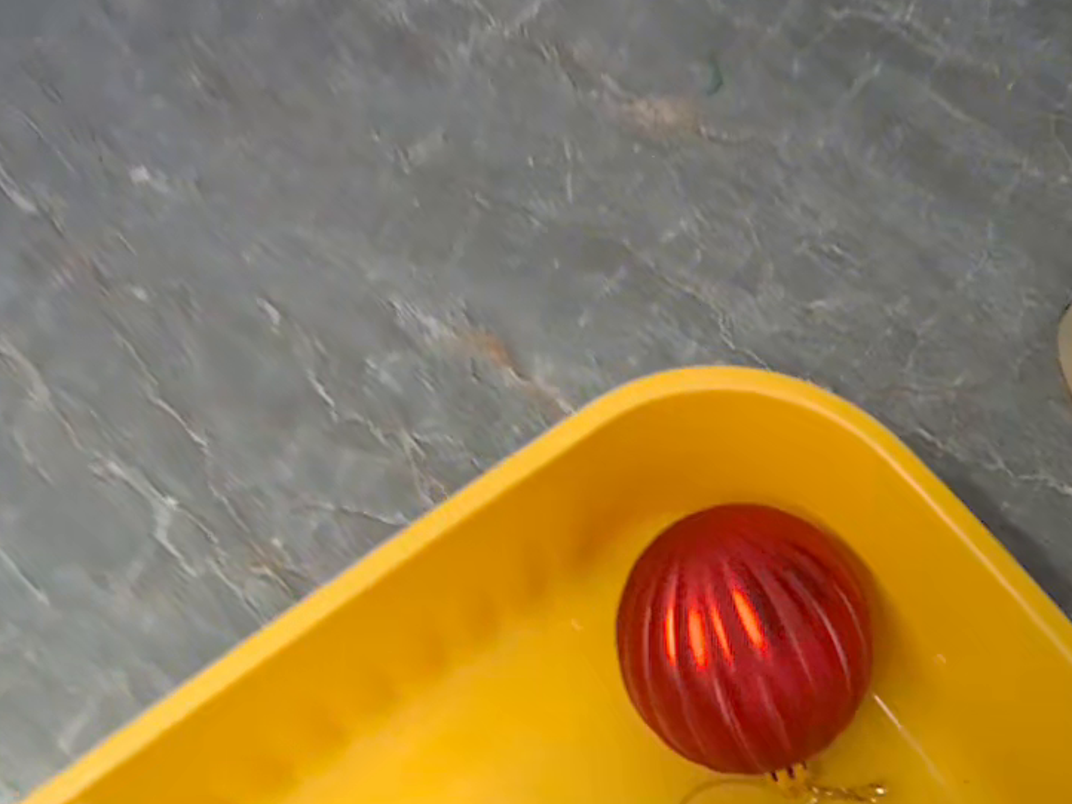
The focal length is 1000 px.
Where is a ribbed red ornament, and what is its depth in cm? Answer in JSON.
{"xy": [747, 601], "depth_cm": 21.0}
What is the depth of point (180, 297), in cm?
30.9
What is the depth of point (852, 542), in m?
0.231
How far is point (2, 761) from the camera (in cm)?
25.8
